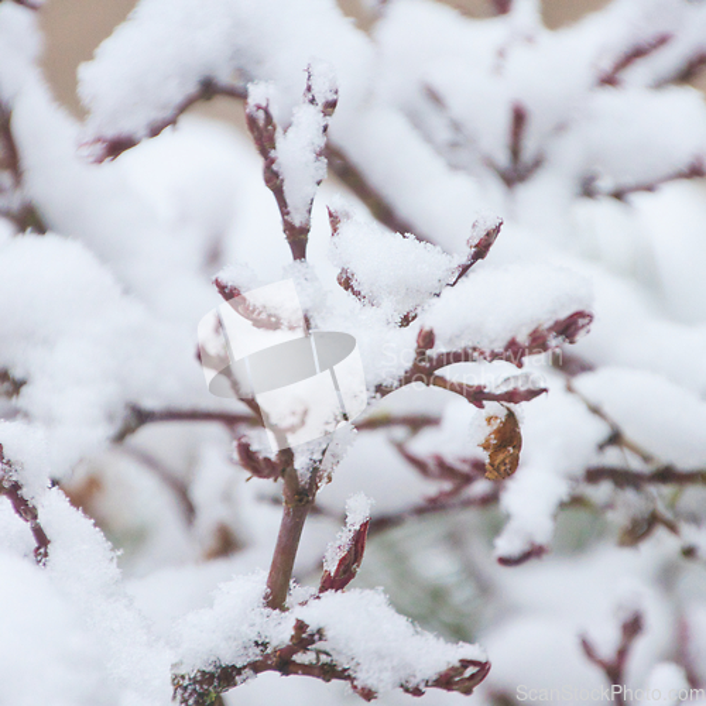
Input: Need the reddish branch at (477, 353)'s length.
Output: 0.040 m
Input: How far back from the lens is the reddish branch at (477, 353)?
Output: 0.156 m
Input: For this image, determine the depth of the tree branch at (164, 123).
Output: 0.238 m
